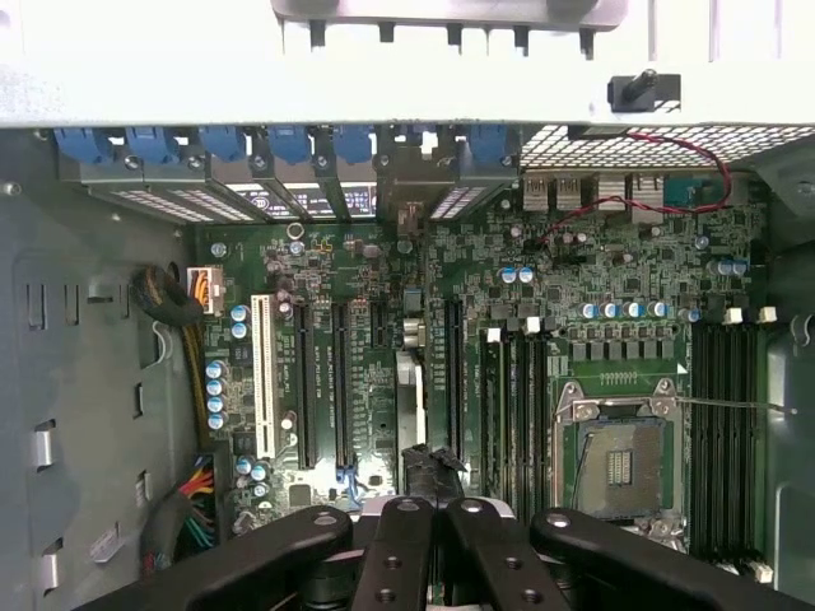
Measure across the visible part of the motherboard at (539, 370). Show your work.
Actual size ~ 30.9 cm
Endpoints: (208, 385), (757, 361)
Size in the image = sqrt((757 - 208)**2 + (385 - 361)**2) = 550 px
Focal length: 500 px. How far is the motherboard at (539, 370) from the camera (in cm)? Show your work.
Depth = focal length * actual size / size in the image = 500 * 30.9 / 550 = 28.1 cm
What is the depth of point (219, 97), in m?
0.121
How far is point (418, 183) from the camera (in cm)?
16.8
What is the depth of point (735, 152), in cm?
21.3
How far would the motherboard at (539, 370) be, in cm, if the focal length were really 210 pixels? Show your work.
Depth = focal length * actual size / size in the image = 210 * 30.9 / 550 = 11.8 cm
